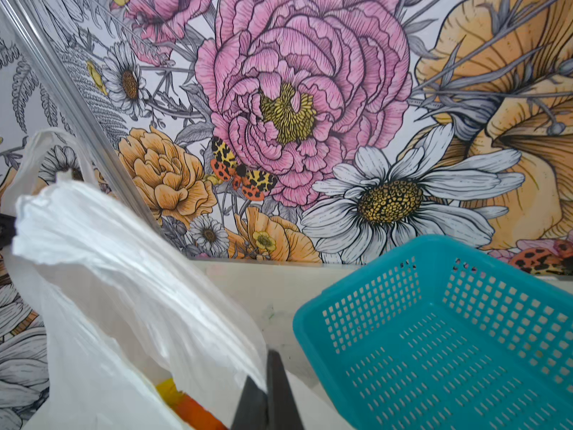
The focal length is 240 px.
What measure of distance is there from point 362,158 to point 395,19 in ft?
0.553

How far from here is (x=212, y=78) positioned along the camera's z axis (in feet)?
1.386

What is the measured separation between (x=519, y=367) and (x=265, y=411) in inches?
15.72

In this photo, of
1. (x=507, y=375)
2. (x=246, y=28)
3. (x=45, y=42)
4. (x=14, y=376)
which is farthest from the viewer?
(x=45, y=42)

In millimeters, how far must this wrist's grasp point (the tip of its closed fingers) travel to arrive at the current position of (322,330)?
271

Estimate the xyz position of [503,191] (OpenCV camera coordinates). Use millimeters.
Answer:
(314, -31, 382)

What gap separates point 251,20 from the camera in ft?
1.190

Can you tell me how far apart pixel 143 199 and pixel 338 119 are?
0.561m

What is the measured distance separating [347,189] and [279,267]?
0.760ft

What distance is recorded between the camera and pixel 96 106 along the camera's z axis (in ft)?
1.724

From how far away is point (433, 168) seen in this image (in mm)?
393

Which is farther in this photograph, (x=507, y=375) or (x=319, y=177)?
(x=319, y=177)

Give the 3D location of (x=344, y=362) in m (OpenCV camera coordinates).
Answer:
(0.085, 0.206, 0.356)

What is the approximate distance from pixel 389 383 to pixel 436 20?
1.398 ft

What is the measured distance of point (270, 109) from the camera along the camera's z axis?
0.422 m

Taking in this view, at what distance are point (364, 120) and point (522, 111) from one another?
0.591 ft

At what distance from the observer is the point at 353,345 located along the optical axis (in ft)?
1.199

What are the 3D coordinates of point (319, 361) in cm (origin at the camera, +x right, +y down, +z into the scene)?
(3.6, 15.4, 26.6)

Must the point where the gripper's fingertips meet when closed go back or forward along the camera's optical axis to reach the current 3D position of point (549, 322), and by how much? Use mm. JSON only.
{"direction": "forward", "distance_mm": 188}

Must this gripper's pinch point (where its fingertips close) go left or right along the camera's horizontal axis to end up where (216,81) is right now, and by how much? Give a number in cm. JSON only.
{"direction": "left", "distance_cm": 11.5}

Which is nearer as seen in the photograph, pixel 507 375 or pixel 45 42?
pixel 507 375

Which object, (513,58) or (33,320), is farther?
(33,320)

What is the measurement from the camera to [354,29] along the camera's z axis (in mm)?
336

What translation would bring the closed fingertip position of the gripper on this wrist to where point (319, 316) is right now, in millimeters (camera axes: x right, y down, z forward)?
(54, 77, 240)

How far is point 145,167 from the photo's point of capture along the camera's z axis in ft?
1.921

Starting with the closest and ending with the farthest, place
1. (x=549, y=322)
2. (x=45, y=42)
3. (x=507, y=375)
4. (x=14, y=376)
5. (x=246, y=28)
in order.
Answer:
1. (x=549, y=322)
2. (x=507, y=375)
3. (x=246, y=28)
4. (x=14, y=376)
5. (x=45, y=42)

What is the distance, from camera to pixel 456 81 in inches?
13.12
